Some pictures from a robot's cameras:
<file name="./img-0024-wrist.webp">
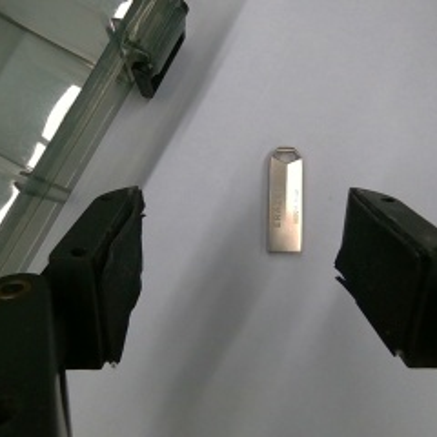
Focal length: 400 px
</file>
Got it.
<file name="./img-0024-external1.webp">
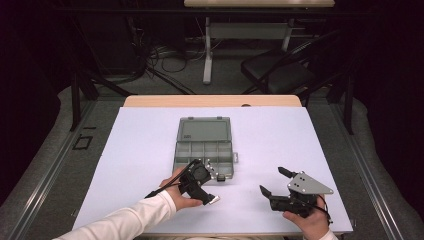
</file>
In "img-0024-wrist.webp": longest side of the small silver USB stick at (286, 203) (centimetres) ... 4
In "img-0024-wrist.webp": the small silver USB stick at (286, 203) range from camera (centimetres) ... 15
